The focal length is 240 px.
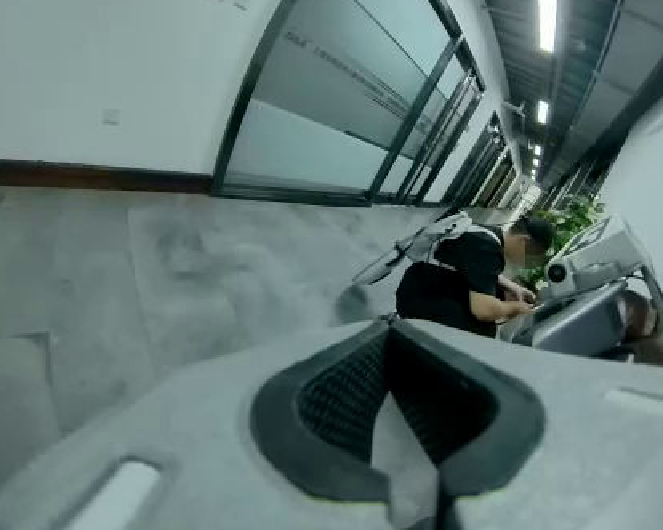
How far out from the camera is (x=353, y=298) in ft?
5.577

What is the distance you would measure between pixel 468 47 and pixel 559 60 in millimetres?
1439

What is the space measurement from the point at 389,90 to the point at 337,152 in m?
0.923

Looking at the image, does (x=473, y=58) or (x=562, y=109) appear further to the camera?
(x=562, y=109)

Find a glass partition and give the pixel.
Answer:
(345,76)

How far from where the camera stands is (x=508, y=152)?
401.2 centimetres

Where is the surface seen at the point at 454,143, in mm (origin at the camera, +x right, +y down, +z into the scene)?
(2112, -2107, 3492)

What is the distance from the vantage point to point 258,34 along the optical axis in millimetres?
1167

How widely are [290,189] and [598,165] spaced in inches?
231.50

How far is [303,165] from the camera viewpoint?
7.339 ft

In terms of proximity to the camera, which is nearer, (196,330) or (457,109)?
(196,330)

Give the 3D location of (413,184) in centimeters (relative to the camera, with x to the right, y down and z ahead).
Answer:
(136.5, -133.0, 373.1)

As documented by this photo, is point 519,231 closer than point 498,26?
Yes

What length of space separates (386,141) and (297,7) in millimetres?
1850

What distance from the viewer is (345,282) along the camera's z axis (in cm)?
179.3

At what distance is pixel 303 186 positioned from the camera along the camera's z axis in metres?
2.430

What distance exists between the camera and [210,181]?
1766 millimetres

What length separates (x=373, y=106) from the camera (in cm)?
216.4
